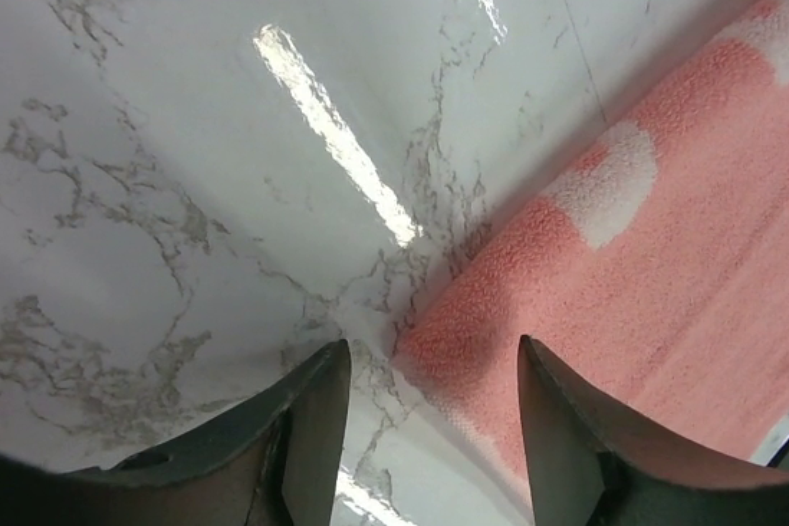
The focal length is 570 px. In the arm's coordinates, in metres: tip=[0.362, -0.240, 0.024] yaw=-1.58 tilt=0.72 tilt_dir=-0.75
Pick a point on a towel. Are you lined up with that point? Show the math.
Towel: pixel (694, 263)
Where the gripper would land if it went straight down: (416, 338)
Offset right in the picture ≈ 0.117 m
Offset up in the picture ≈ 0.001 m
Picture right, in the arm's axes = (cos(yaw), sin(yaw)) = (cos(-1.58), sin(-1.58)) = (-0.009, -1.000)
Picture up, in the arm's axes = (-sin(yaw), cos(yaw)) = (1.000, -0.009)
Move = offset right · picture right + offset up · picture up = 0.117 · (-0.009, -1.000) + 0.001 · (1.000, -0.009) = (0.000, -0.117) m
Target = tip + move = (0.362, -0.240) + (0.000, -0.117) = (0.362, -0.357) m
Length of the move = √(0.000² + (-0.117)²) = 0.117 m
Lined up (within 0.02 m)? 0.117 ≥ 0.02, so no
